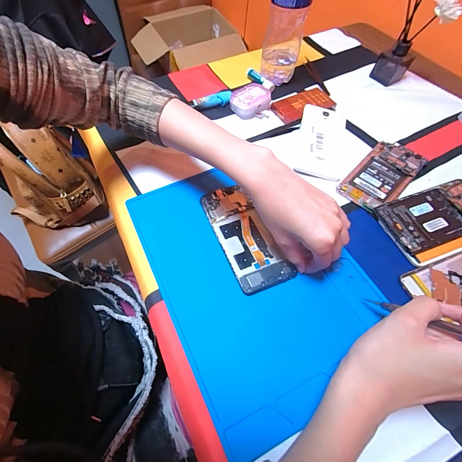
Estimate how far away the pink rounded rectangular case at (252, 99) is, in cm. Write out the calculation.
Edge pixels: (229, 100), (271, 100)
Physical size parallel to the image plane ~ 7.3 cm
Apparent size = 271 - 229 = 42 px
Focal length ~ 250 px
Depth = focal length * physical size / apparent size = 250 * 7.3 / 42 = 43.5 cm
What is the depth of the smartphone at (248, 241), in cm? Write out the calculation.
Edge pixels: (222, 188), (272, 287)
Physical size parallel to the image plane ~ 14.2 cm
Apparent size = sqrt((272 - 222)**2 + (287 - 188)**2) = 111 px
Depth = focal length * physical size / apparent size = 250 * 14.2 / 111 = 32.0 cm
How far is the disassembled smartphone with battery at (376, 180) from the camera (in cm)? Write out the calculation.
Edge pixels: (408, 149), (355, 204)
Physical size parallel to the image plane ~ 11.2 cm
Apparent size = sqrt((408 - 355)**2 + (204 - 149)**2) = 76 px
Depth = focal length * physical size / apparent size = 250 * 11.2 / 76 = 36.8 cm
